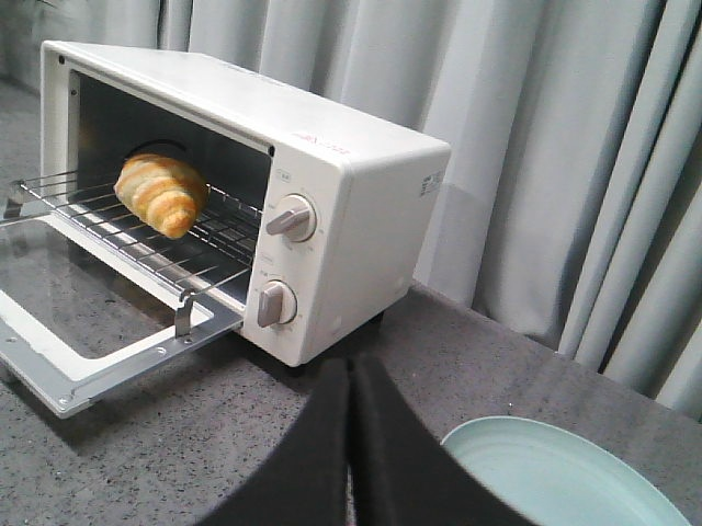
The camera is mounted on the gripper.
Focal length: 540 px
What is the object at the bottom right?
A pale blue-green plate
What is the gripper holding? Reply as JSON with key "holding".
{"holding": null}
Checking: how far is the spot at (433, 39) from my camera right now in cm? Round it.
Approximately 69cm
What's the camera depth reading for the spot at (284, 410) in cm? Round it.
Approximately 44cm
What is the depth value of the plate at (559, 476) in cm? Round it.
Approximately 44cm
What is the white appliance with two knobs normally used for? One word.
Toasting
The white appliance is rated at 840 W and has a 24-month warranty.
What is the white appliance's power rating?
The white appliance is rated at 840 W.
